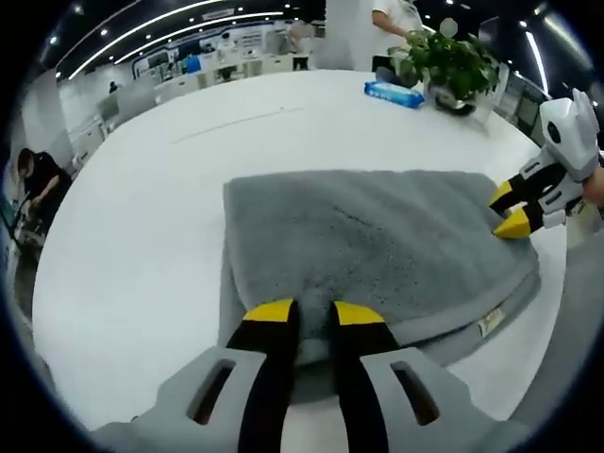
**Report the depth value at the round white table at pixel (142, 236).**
15.8 cm.

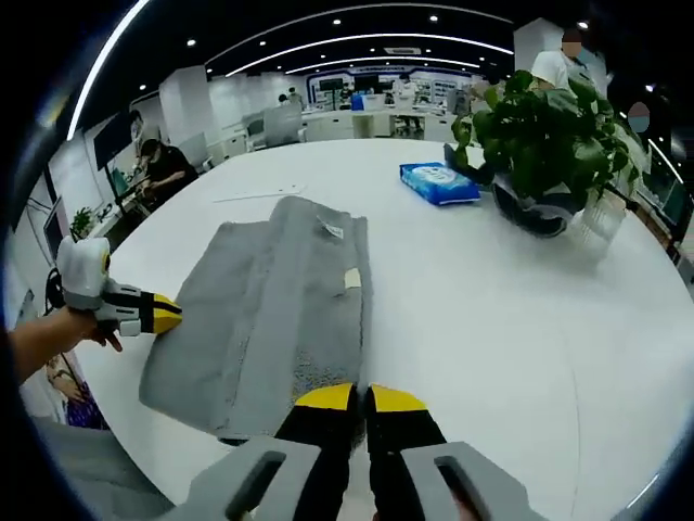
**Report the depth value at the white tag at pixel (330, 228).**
31.3 cm.

